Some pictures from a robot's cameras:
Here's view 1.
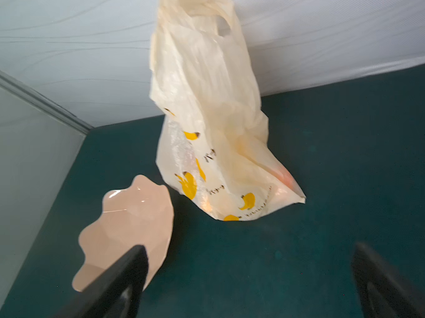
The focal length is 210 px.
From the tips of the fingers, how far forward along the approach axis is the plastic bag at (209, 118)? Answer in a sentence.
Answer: Projected onto the approach axis, the distance from the fingertips to the plastic bag at (209, 118) comes to 17.4 cm.
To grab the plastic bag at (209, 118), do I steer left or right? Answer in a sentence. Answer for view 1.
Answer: Relative to my fingers, the plastic bag at (209, 118) is on my left.
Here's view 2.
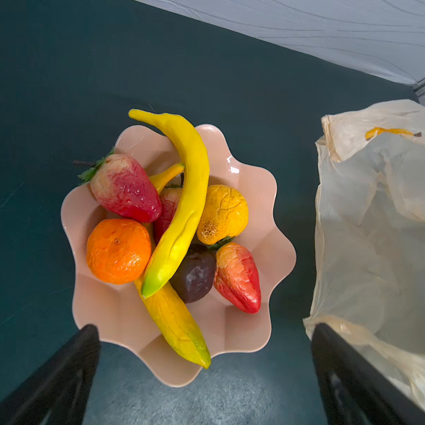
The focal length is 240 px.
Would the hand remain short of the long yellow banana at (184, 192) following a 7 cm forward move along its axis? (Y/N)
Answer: Y.
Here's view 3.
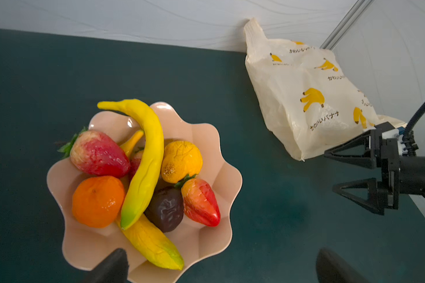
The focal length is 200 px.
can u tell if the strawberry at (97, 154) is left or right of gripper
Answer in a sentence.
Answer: To grasp the strawberry at (97, 154), the jaws have to slide left.
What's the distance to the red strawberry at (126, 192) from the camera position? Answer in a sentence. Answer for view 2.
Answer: Measured from the camera, the red strawberry at (126, 192) is 21.5 cm away.
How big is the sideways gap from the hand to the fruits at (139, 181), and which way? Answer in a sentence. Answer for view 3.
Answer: The arm's lateral step to align the jaws with the fruits at (139, 181) is 10.2 cm left.
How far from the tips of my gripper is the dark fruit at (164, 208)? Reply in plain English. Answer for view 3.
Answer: Straight-line range from the fingertips to the dark fruit at (164, 208): 18.5 cm.
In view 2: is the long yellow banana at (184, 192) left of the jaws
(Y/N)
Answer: Y.
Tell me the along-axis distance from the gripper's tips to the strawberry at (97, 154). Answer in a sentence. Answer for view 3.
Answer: The forward offset of the strawberry at (97, 154) from the gripper's fingertips along the approach axis is 15.3 cm.
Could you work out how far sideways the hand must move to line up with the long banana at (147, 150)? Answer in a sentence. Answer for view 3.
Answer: To line the gripper up with the long banana at (147, 150), it needs to move 9.9 cm left.
